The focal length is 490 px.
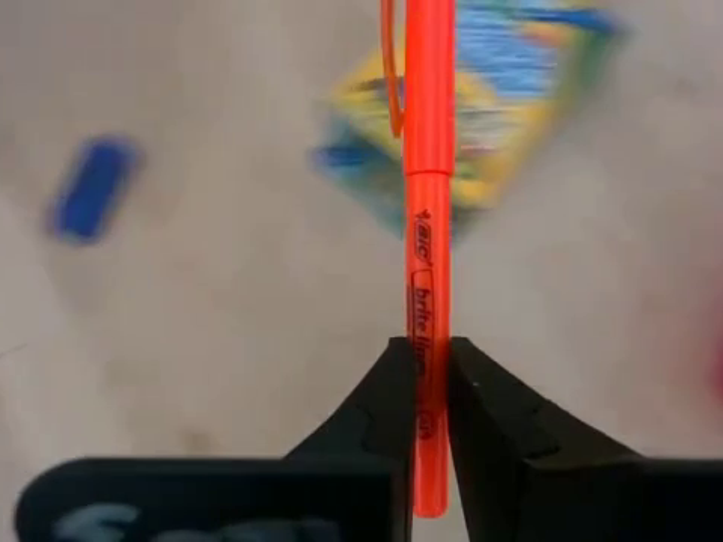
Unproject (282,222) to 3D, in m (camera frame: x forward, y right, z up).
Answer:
(0.223, -0.035, 0.022)

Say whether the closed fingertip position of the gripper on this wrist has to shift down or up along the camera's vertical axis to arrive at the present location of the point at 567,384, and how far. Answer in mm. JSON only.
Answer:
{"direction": "down", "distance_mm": 29}

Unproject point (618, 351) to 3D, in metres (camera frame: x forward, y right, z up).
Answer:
(0.201, 0.108, -0.034)

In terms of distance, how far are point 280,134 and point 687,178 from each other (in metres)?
0.182

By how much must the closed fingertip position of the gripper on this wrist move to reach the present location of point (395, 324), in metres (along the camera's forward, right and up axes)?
(0.104, 0.000, -0.004)

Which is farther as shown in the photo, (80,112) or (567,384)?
(80,112)

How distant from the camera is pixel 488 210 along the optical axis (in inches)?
8.41

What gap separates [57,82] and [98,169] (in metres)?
0.054

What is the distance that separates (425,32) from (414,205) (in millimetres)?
38

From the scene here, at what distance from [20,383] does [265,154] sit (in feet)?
0.502

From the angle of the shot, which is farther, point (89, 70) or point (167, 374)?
point (89, 70)

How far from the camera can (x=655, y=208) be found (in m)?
0.206

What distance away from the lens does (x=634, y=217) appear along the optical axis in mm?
207

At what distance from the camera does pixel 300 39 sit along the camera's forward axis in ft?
0.760

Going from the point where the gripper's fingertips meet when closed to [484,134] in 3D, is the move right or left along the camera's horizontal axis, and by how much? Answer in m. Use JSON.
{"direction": "right", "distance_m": 0.034}

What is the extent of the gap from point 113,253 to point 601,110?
0.231 metres

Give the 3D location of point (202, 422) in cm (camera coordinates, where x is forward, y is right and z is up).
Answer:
(21.6, -6.9, -6.6)

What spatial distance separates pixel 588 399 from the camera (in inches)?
7.88

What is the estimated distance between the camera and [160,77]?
0.237 m

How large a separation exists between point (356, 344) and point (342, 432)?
149 mm

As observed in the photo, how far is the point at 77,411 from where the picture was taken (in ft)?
0.729

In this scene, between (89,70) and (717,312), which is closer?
(717,312)

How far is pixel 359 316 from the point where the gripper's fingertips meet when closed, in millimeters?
107

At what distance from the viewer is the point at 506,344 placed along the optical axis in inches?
8.12

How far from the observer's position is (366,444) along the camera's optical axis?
0.199 ft
